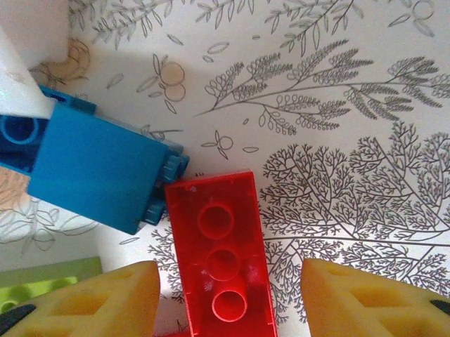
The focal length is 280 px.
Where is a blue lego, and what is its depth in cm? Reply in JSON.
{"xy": [105, 172], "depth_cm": 8.7}
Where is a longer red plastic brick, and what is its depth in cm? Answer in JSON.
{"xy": [213, 210], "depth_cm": 9.8}
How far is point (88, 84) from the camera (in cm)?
11.6
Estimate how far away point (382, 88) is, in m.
0.115
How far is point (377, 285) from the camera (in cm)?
7.0
